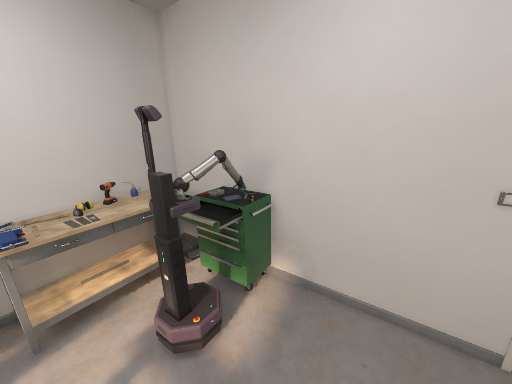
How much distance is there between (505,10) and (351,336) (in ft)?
7.47

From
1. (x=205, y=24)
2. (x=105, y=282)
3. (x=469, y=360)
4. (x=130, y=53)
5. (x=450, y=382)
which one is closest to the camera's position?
(x=450, y=382)

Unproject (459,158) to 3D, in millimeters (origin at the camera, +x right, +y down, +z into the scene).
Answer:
(1292, -213, 1389)

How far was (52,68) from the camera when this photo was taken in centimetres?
195.9

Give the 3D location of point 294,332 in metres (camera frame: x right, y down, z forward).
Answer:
(0.320, 1.166, 1.816)

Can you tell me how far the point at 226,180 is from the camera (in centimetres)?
262.5

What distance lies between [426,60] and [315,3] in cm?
90.2

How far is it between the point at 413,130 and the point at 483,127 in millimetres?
339

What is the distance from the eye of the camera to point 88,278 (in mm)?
2127

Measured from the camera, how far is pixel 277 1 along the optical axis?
1798 millimetres

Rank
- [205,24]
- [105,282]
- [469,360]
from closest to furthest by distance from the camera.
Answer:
[469,360]
[105,282]
[205,24]

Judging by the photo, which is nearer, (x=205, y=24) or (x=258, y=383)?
(x=258, y=383)

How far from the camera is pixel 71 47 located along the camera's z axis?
204.3 centimetres

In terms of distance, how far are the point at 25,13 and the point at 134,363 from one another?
2894mm

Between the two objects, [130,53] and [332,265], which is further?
[130,53]

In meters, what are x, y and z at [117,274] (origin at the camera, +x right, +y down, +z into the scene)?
(-1.403, 0.836, 2.216)

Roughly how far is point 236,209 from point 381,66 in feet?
5.32

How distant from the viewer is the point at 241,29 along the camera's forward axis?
2043mm

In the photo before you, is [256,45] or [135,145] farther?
[135,145]

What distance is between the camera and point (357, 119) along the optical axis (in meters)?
1.67

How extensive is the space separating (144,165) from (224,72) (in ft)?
4.90

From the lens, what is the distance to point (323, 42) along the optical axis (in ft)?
5.50

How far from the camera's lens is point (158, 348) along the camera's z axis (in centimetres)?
170.9
